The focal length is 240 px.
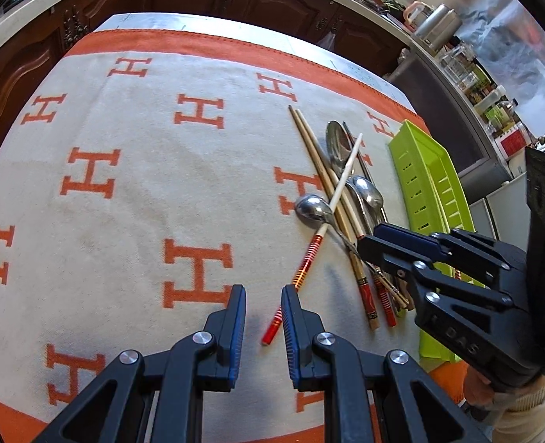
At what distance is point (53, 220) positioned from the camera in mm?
117

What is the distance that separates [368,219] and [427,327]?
140mm

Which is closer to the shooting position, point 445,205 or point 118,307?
point 118,307

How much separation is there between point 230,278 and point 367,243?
0.096 m

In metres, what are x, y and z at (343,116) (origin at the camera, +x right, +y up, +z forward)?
(0.096, 0.139, 0.288)

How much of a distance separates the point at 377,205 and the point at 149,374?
23.4cm

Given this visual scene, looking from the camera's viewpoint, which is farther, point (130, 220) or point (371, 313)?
point (371, 313)

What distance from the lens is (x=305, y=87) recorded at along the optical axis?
0.932ft

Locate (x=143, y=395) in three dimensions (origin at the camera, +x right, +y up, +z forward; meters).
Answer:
(-0.042, -0.057, 0.055)

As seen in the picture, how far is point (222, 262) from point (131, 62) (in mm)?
254

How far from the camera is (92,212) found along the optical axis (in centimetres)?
13.3

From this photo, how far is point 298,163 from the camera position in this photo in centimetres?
21.9

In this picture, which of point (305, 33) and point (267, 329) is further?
point (305, 33)

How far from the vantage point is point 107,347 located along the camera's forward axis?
106mm

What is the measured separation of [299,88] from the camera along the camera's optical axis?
277 mm

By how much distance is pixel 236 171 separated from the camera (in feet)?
0.621

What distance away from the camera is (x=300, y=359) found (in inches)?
2.78

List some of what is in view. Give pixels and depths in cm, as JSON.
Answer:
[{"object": "cloth", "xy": [136, 186], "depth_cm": 15.3}, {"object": "small spoon", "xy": [314, 210], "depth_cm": 18.9}, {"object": "green tray", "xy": [429, 186], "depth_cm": 22.9}]
